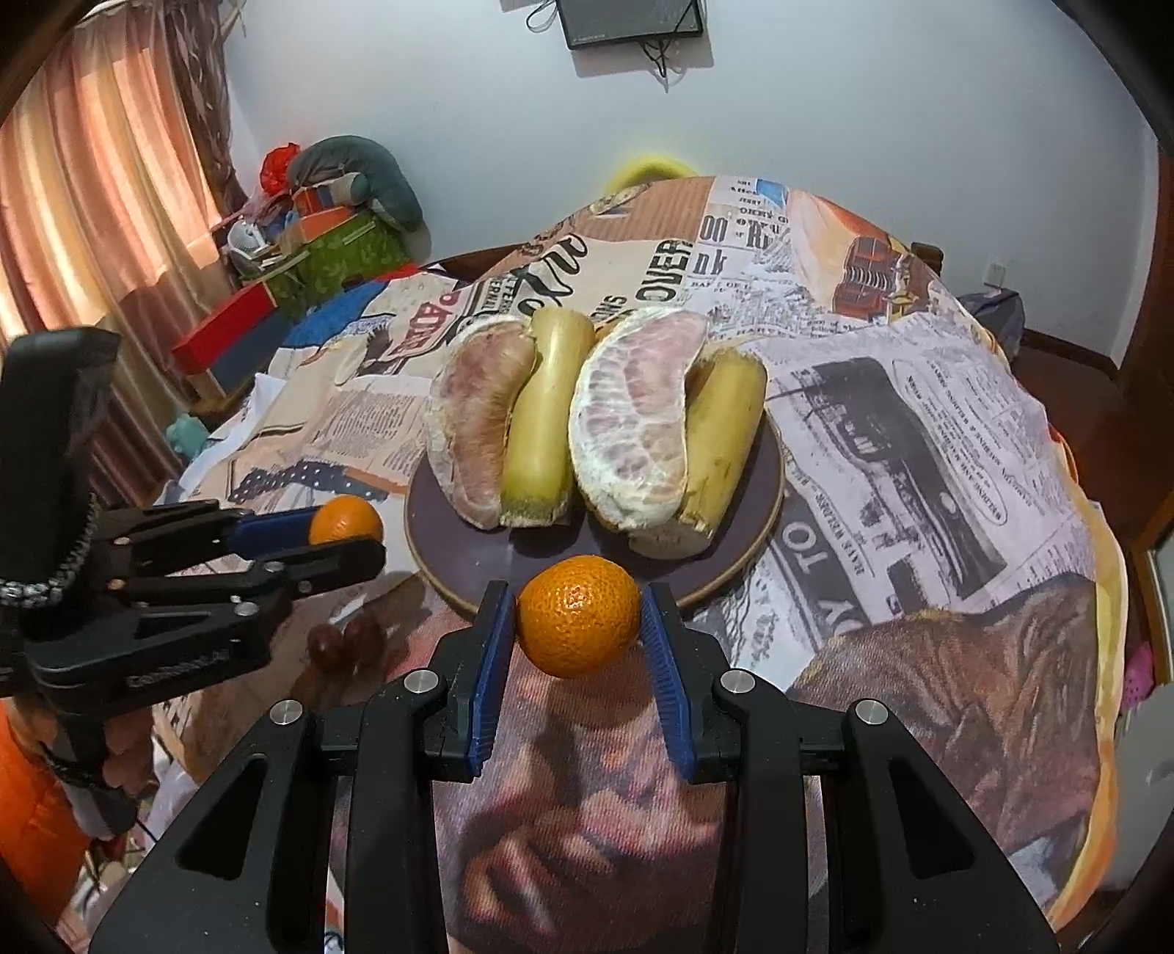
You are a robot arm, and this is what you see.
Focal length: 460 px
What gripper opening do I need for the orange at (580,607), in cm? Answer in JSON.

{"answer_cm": 3.6}

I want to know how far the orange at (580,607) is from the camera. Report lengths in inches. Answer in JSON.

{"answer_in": 4.5}

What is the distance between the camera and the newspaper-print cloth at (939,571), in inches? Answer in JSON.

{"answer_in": 6.2}

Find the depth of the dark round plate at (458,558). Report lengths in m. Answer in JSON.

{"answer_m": 0.208}

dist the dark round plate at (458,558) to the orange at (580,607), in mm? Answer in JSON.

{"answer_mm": 108}

